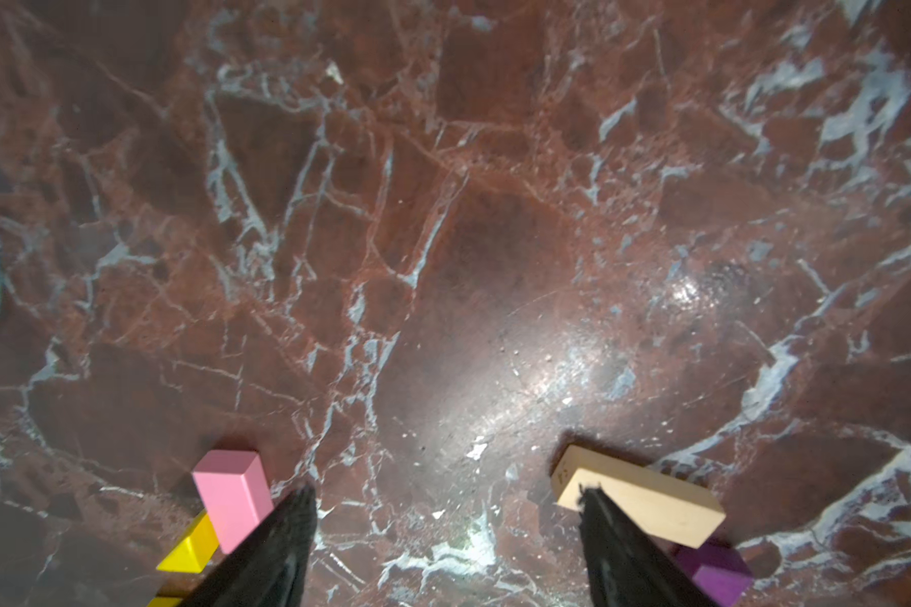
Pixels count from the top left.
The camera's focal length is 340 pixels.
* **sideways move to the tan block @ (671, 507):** Right by 10.7 cm.
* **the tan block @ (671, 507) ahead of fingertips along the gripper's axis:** 4.5 cm.
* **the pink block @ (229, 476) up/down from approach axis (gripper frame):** Down by 6.9 cm.
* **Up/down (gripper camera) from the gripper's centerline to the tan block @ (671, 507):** Down.
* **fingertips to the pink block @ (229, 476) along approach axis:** 6.2 cm.
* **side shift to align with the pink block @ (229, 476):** Left by 11.7 cm.
